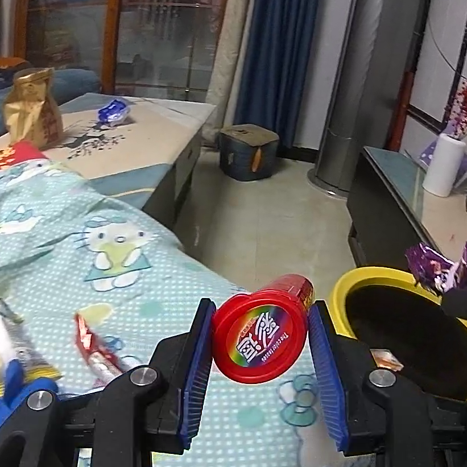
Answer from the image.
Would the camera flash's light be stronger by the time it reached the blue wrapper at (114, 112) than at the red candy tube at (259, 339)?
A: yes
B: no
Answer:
B
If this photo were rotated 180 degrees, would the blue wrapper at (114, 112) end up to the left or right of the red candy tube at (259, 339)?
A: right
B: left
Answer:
A
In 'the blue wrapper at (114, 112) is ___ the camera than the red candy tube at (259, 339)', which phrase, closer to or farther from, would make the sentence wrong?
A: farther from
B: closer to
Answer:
B
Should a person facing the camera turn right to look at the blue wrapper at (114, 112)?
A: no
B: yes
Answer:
B
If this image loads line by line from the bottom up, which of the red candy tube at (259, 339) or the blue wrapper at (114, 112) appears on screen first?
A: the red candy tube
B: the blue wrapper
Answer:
A
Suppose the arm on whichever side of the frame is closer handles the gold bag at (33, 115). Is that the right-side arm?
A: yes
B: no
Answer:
B
